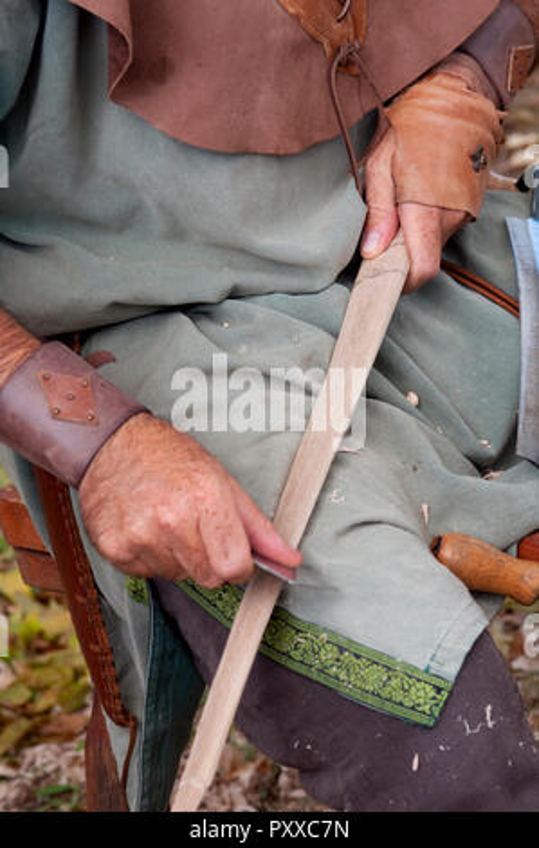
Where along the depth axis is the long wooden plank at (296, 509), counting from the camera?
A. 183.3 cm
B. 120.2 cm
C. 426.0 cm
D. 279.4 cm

B.

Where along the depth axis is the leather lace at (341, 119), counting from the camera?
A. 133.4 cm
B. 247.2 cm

A.

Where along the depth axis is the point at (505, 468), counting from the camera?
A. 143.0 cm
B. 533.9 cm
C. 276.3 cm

A.

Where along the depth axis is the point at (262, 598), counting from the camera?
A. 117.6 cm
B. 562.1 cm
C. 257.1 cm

A.

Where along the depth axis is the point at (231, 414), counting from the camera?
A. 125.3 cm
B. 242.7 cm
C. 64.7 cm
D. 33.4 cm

A.

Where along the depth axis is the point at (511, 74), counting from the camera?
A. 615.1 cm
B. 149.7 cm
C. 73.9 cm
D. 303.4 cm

B.

